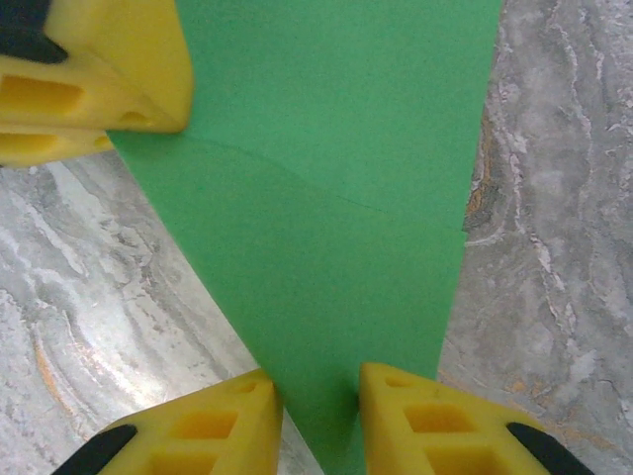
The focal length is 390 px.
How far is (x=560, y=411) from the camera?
0.106 m

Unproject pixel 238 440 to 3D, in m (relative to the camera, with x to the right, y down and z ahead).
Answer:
(-0.012, 0.031, 0.059)

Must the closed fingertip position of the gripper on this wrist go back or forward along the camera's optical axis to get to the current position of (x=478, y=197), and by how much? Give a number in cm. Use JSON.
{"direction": "forward", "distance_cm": 1.7}

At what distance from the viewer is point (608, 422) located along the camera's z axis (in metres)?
0.105

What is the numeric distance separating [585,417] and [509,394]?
0.021 m

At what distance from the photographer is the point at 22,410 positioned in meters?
0.108

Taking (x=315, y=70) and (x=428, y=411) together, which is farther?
(x=315, y=70)

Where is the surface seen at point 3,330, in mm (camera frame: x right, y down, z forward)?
(-90, 26, 110)

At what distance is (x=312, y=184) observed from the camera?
0.341 feet

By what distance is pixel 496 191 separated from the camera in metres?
0.111

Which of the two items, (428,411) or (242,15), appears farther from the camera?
(242,15)

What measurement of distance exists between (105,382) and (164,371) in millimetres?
17

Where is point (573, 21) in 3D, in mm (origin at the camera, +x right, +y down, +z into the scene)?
(76, -65, 115)

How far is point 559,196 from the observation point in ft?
0.362

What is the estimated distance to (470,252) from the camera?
0.110m

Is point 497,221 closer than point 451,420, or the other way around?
point 451,420

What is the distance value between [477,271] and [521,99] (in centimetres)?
5.3

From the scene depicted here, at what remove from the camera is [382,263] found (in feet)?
0.343

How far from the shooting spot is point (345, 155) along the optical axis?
0.348 ft

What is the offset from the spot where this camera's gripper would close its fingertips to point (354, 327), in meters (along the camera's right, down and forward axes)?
(0.009, -0.012, 0.009)

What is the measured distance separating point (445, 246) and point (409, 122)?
3.6cm

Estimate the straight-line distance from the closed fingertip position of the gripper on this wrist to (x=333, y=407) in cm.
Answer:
1.1

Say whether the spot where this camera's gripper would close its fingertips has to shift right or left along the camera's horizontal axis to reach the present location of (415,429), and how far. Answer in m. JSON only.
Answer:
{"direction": "right", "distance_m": 0.017}

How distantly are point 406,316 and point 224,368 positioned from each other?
0.053m

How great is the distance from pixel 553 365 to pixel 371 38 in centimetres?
10.6
